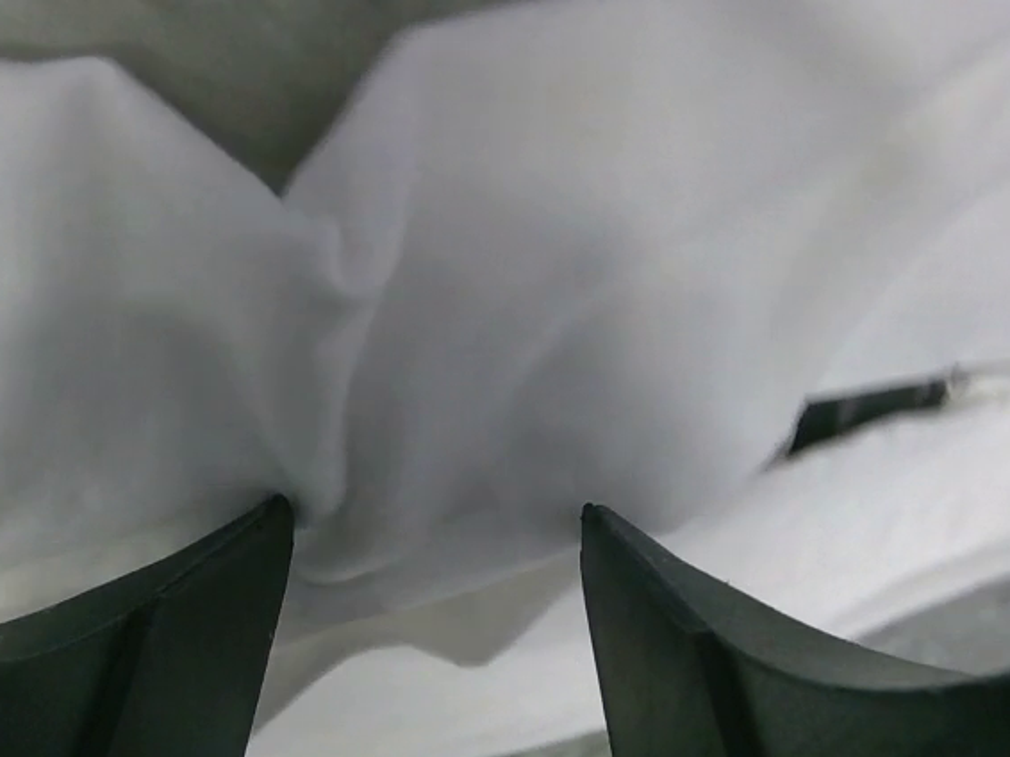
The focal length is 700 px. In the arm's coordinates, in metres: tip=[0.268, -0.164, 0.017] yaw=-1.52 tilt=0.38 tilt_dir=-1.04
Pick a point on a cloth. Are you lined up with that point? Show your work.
Cloth: pixel (564, 272)
Where the gripper would land: (423, 499)
Gap right in the picture ≈ 0.029 m
Gap up in the picture ≈ 0.050 m
Picture right, in the arm's axes = (cos(yaw), sin(yaw)) = (cos(-1.52), sin(-1.52)) = (0.051, -0.999)
Picture up, in the arm's axes = (-sin(yaw), cos(yaw)) = (0.999, 0.051)
Move = gap right × picture right + gap up × picture up = 0.029 × (0.051, -0.999) + 0.050 × (0.999, 0.051) = (0.051, -0.026) m
Goal = tip + move = (0.268, -0.164) + (0.051, -0.026) = (0.319, -0.190) m
Length of the move = √(0.051² + (-0.026)²) = 0.057 m
Lined up (within 0.02 m)? 0.057 ≥ 0.02, so no
